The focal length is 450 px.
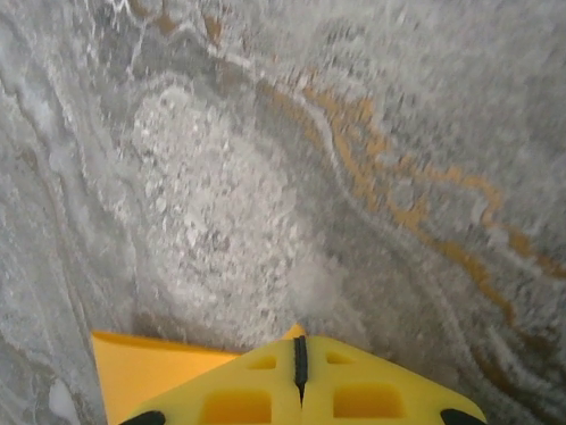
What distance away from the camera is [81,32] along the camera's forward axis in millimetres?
124

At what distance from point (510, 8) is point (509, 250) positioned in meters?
0.037

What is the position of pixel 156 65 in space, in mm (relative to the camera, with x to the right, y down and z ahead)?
(-31, -36, 109)

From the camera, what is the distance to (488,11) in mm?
65

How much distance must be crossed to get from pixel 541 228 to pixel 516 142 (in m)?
0.014

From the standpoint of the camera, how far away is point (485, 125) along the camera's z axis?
2.71 inches

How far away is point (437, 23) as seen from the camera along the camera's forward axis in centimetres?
7.0

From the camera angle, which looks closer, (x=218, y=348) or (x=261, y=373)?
(x=261, y=373)

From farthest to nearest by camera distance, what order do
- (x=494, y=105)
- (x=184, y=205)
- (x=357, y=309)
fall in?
(x=184, y=205)
(x=357, y=309)
(x=494, y=105)

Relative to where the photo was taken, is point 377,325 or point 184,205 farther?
point 184,205

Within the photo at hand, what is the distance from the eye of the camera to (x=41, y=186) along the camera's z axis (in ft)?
0.494

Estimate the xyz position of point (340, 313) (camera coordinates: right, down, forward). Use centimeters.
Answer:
(1.2, 2.1, 9.1)

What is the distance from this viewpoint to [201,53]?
3.93 inches

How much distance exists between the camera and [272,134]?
9.3cm

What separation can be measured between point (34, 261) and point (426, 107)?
14.9 centimetres

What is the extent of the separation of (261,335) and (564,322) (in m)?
0.062

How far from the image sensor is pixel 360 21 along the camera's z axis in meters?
0.077

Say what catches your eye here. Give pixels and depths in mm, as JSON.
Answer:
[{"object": "paper", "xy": [155, 368], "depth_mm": 124}]
